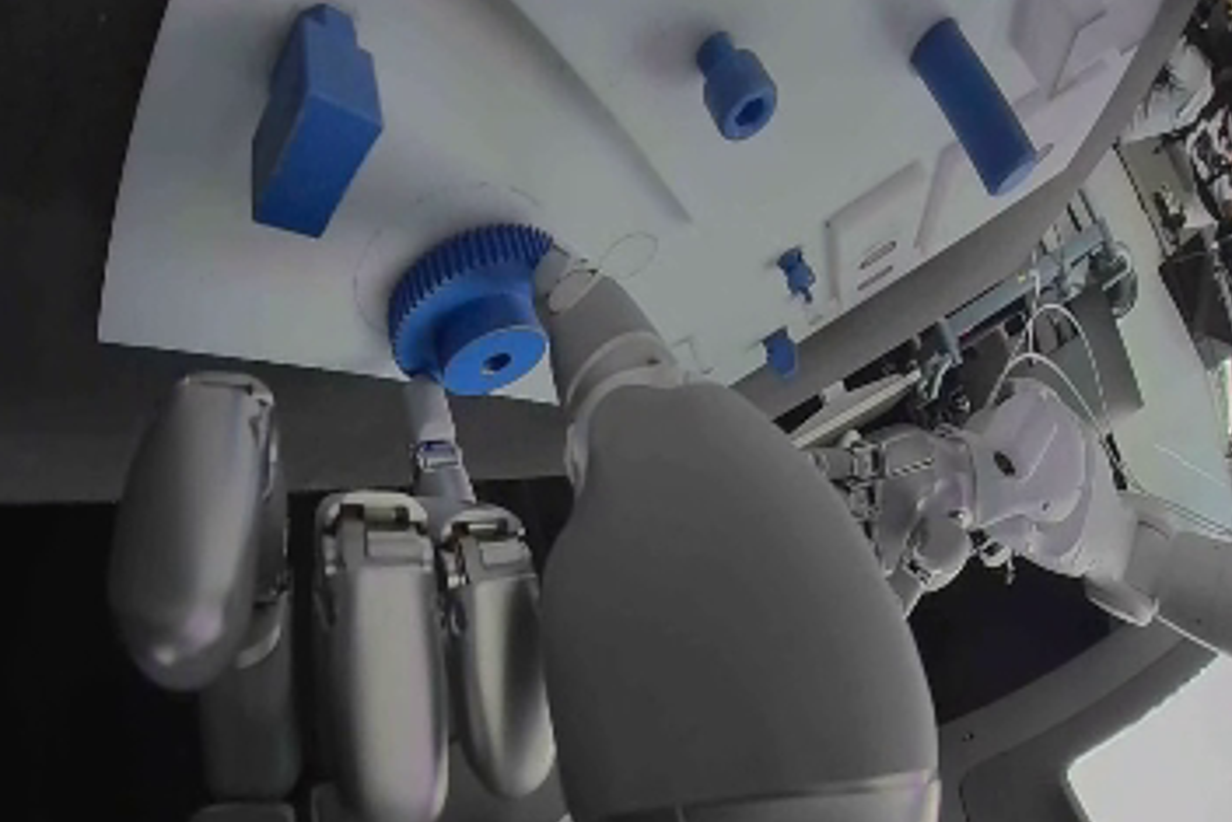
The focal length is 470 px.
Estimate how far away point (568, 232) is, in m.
0.136
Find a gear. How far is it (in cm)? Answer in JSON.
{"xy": [467, 302], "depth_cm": 13.1}
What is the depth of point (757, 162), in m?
0.118
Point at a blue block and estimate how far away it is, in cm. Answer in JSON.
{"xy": [309, 120], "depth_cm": 5.1}
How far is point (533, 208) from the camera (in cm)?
12.3
